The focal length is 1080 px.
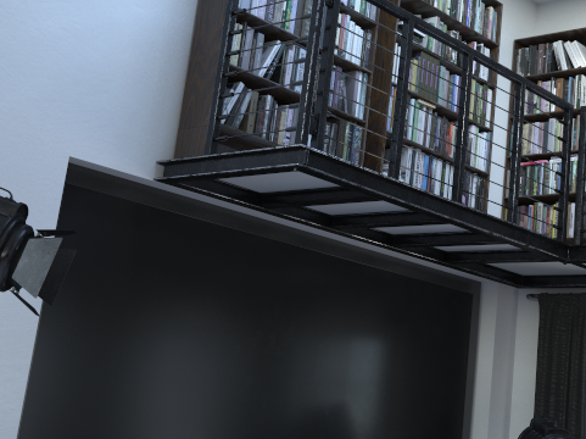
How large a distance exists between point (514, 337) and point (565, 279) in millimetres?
549

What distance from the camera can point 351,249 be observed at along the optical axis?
249 inches

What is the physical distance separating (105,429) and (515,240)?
7.36ft

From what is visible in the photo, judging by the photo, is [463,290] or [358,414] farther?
[463,290]

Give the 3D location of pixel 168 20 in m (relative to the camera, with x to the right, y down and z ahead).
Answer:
(-0.60, -0.97, 5.26)

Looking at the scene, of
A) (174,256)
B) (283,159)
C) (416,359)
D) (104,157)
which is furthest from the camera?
(416,359)

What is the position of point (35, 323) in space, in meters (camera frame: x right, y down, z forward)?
(-1.07, 0.43, 4.71)

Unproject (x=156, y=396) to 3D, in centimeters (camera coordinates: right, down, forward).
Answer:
(-63, 83, 529)

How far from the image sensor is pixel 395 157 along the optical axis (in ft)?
16.4

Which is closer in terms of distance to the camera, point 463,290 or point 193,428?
point 193,428

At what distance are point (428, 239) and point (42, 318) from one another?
2.26 meters

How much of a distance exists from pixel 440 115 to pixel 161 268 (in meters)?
2.10

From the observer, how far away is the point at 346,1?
5784mm

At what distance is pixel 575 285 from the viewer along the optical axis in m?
6.96

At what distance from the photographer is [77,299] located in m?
5.00

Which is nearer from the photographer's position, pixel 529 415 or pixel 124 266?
pixel 124 266

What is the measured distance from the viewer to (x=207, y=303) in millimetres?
5531

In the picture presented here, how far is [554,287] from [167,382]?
2935 mm

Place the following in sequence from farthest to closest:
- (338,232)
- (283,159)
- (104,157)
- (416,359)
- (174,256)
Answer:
1. (416,359)
2. (338,232)
3. (174,256)
4. (104,157)
5. (283,159)

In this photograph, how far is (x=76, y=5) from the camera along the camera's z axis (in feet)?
16.0

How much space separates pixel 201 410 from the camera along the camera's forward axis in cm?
548

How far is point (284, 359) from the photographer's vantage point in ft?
19.4

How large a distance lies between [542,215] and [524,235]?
1338 millimetres
